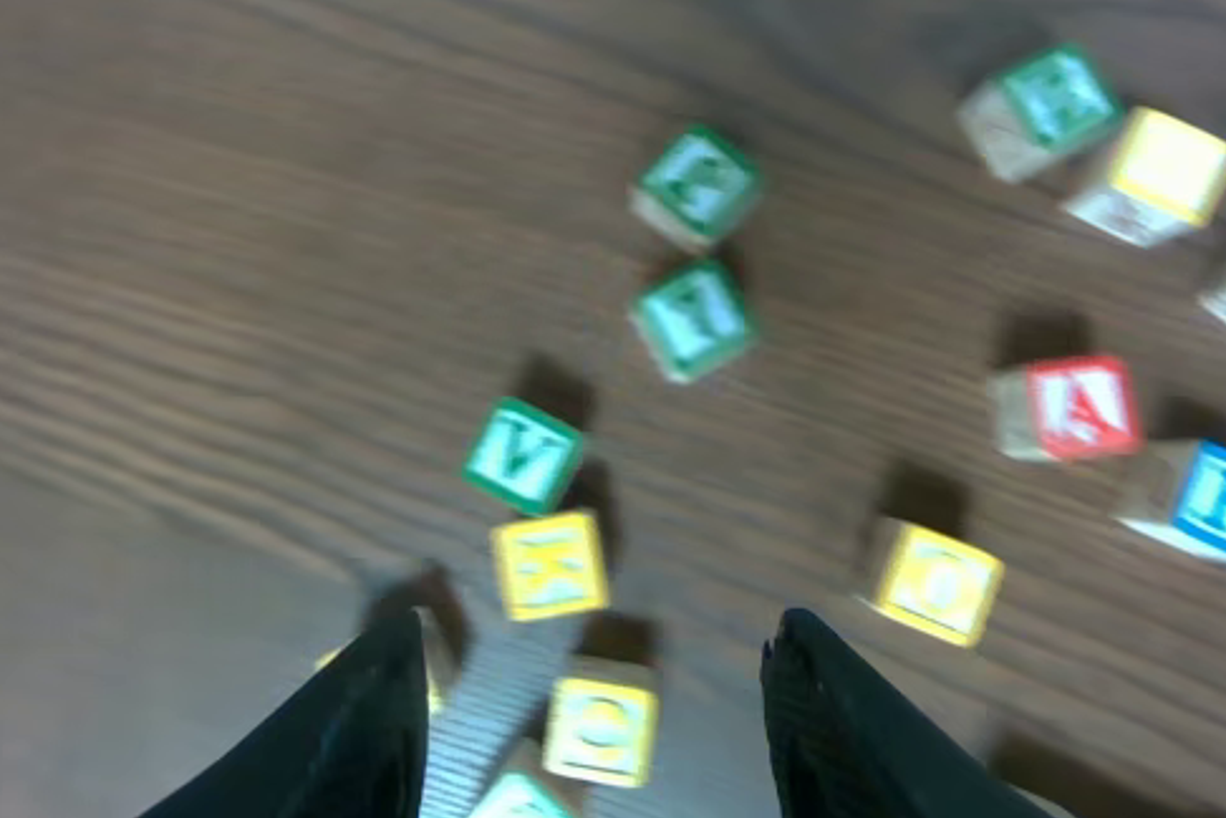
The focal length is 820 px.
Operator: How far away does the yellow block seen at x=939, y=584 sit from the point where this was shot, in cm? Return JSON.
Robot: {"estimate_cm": 25.4}
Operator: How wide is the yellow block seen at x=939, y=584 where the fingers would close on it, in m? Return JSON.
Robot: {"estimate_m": 0.034}
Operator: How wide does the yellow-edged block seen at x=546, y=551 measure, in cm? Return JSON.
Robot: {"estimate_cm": 3.4}
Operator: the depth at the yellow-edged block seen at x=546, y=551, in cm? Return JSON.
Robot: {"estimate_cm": 26.1}
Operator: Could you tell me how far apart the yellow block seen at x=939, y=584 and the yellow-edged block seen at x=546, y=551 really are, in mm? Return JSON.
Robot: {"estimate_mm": 123}
